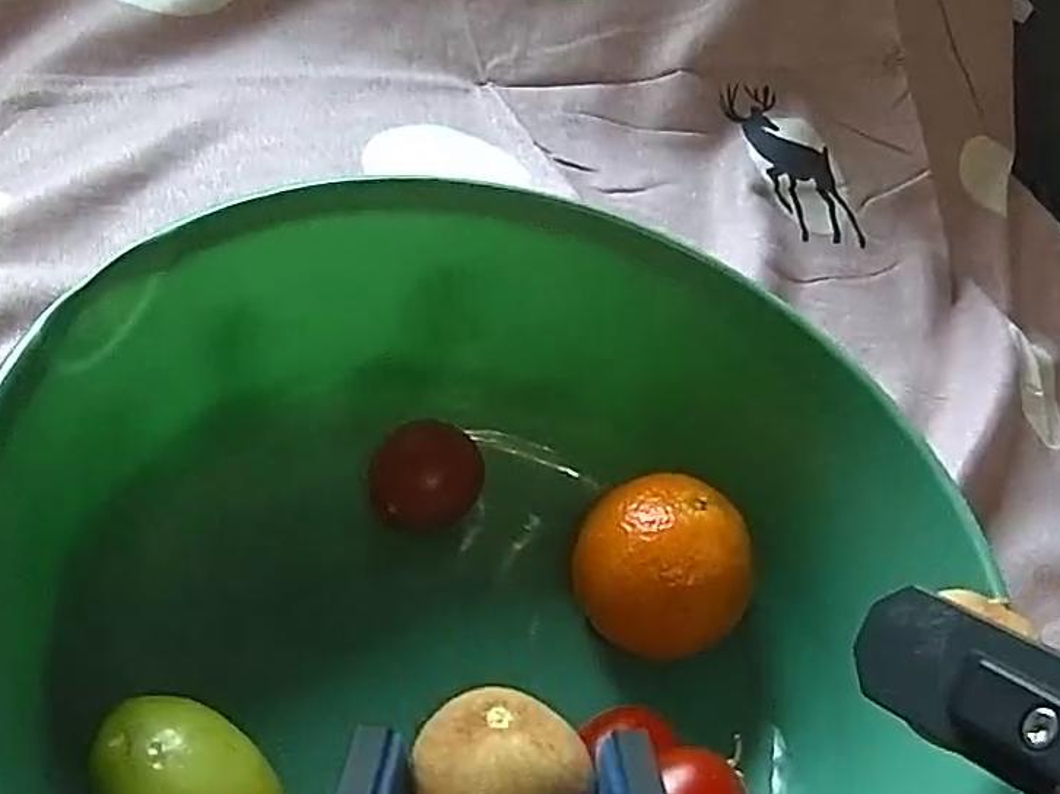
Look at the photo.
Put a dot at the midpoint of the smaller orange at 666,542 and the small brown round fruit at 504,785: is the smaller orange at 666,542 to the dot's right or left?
Right.
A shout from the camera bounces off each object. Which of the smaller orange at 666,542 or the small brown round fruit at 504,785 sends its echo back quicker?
The small brown round fruit.
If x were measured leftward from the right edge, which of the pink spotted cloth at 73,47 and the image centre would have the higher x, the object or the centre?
The object.
